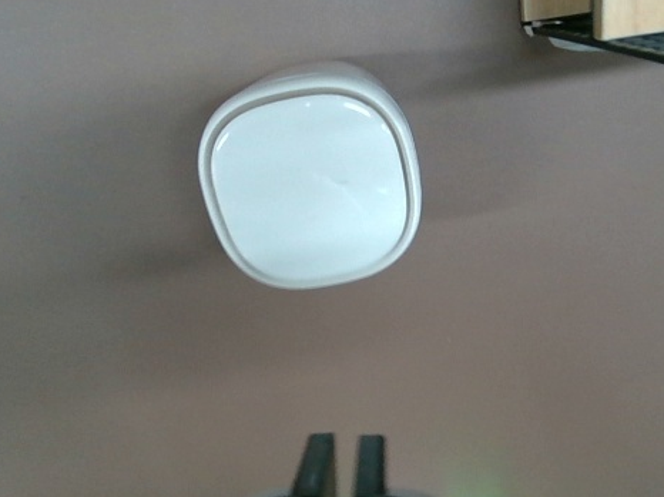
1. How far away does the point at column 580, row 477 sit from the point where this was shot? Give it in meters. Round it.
0.62 meters
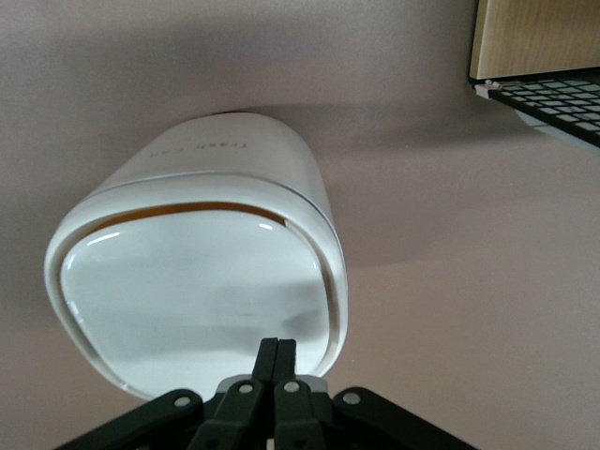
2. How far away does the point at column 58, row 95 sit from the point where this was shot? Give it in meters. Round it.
0.24 meters
